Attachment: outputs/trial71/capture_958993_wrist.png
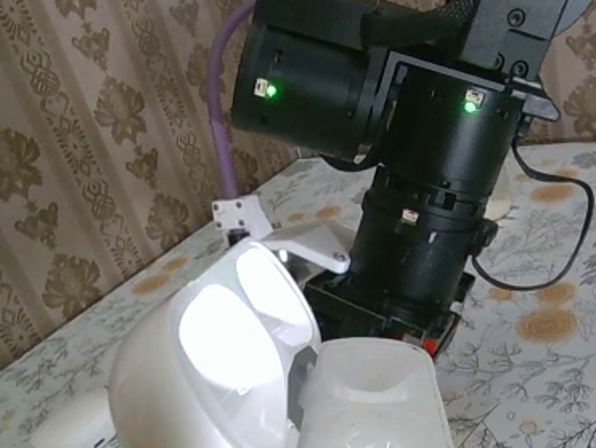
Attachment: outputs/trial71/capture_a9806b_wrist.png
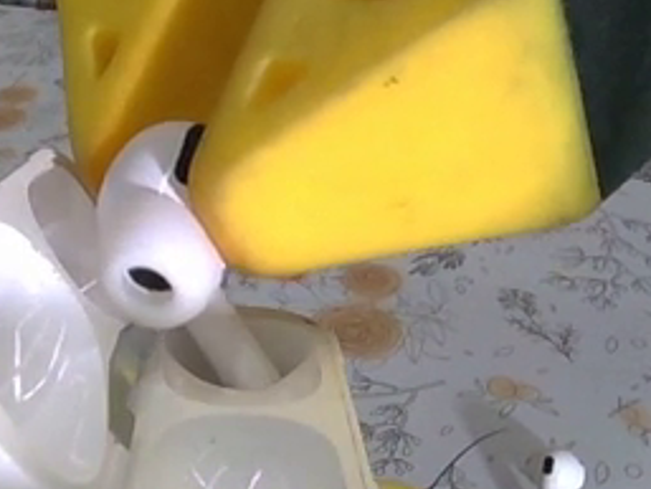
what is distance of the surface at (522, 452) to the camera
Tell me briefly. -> The surface at (522, 452) is at a depth of 36.4 cm.
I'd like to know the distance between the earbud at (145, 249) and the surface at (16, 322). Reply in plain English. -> Straight-line distance, the earbud at (145, 249) to the surface at (16, 322): 2.3 cm.
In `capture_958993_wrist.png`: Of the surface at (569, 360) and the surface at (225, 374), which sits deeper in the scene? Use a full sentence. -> Measured from the camera, the farther of the surface at (569, 360) and the surface at (225, 374) is the surface at (569, 360).
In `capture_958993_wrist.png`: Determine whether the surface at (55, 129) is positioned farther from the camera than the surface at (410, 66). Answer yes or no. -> yes
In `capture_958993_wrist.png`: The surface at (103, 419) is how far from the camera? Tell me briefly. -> The depth of the surface at (103, 419) is 42.7 cm.
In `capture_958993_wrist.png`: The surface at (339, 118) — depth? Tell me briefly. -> The surface at (339, 118) sits 27.3 cm from the camera.
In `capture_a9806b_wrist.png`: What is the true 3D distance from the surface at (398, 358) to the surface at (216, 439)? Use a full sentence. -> The real-world distance between the surface at (398, 358) and the surface at (216, 439) is approximately 34.1 cm.
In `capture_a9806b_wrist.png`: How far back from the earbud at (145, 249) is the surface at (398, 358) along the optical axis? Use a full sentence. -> The front-to-back separation from the earbud at (145, 249) back to the surface at (398, 358) is 32.1 cm.
